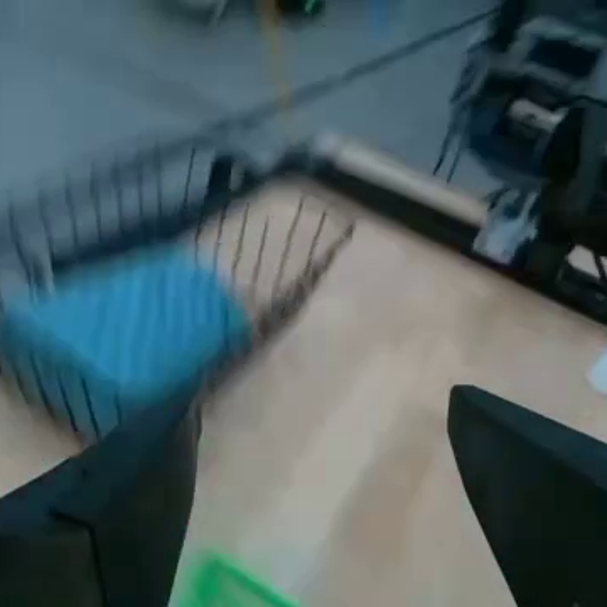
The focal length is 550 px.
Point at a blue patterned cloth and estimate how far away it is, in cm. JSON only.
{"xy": [112, 344], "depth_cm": 38.8}
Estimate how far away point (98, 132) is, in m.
2.607
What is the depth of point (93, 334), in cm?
38.6
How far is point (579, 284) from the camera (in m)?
0.700
